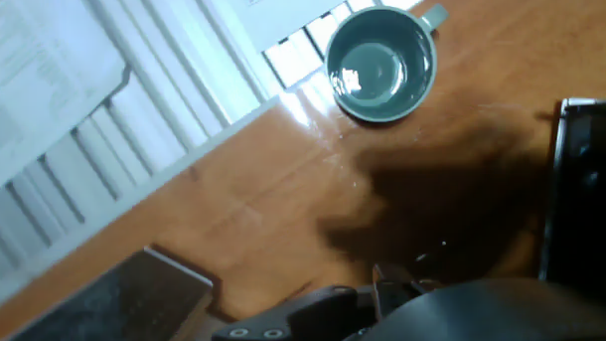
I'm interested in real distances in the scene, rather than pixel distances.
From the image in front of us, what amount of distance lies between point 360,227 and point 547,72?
0.229m

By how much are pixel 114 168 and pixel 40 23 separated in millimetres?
160

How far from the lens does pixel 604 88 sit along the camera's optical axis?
415 mm

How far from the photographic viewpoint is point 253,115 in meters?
0.443

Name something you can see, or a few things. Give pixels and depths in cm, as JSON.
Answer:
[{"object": "empty bowl", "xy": [380, 64], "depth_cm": 42.5}]

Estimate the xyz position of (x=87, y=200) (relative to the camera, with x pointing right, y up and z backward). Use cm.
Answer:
(-21.8, -3.0, -46.3)

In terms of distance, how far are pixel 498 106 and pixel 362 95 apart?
12.9 centimetres

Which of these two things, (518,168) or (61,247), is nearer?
(518,168)

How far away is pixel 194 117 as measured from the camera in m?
0.448

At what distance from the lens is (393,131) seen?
43.3 centimetres

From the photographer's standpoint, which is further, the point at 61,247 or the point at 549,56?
the point at 61,247

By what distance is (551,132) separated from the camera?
42.2 centimetres

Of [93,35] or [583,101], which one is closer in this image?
[583,101]

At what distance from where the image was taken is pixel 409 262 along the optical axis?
0.441m

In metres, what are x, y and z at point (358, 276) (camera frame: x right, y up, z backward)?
(0.055, -0.106, -0.446)

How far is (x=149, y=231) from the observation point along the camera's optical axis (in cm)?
46.0

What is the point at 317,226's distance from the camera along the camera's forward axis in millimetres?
446

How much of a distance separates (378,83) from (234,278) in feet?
0.790
